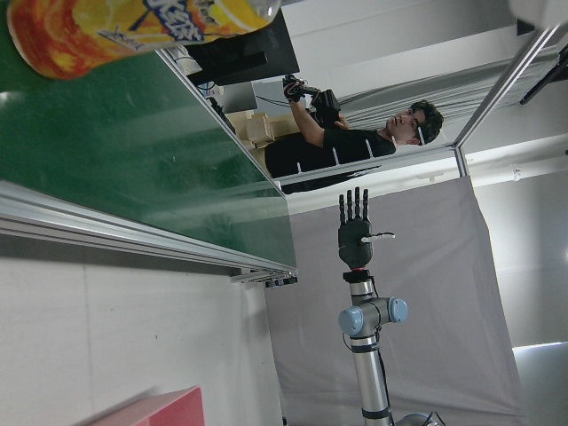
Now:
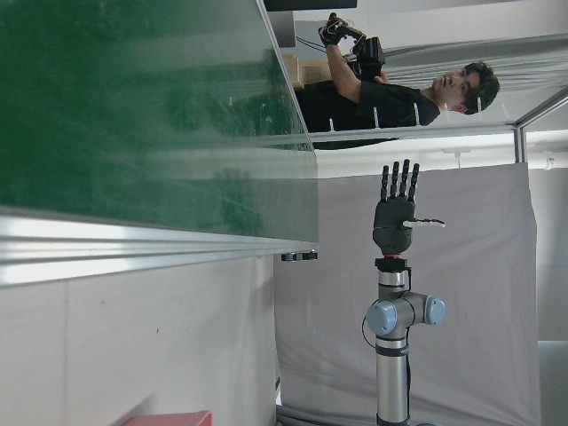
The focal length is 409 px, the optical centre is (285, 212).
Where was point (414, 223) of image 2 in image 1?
[370, 238]
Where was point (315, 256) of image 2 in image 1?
[295, 279]
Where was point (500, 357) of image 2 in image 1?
[478, 350]
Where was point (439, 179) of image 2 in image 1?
[397, 200]
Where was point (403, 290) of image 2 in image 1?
[371, 297]
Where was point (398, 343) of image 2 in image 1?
[369, 340]
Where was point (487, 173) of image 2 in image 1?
[437, 189]
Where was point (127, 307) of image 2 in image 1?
[130, 315]
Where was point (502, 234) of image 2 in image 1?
[459, 240]
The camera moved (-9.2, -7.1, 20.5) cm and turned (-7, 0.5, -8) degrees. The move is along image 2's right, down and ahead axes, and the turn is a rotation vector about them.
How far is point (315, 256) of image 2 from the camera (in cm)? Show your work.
In image 1: (295, 279)
Lens distortion: small
Without the rotation = (295, 279) rotated by (7, -0.5, 8) degrees = (285, 229)
Shift in x = 285 − 315 = -30 px
Pixels from centre = 285 − 285 = 0 px
Depth = (focal length × move right − pixels from centre × move ahead) ÷ shift = (409 × (-9.2) − 0 × 20.5) ÷ (-30) = (-3762.8 − 0) ÷ (-30) = -3762.8 ÷ (-30) = 125.4 cm
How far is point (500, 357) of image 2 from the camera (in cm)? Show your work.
In image 1: (478, 350)
Lens distortion: small
Without the rotation = (478, 350) rotated by (7, -0.5, 8) degrees = (450, 320)
Shift in x = 450 − 500 = -50 px
Pixels from centre = 450 − 285 = 165 px
Depth = (focal length × move right − pixels from centre × move ahead) ÷ shift = (409 × (-9.2) − 165 × 20.5) ÷ (-50) = (-3762.8 − 3382.5) ÷ (-50) = -7145.3 ÷ (-50) = 142.9 cm
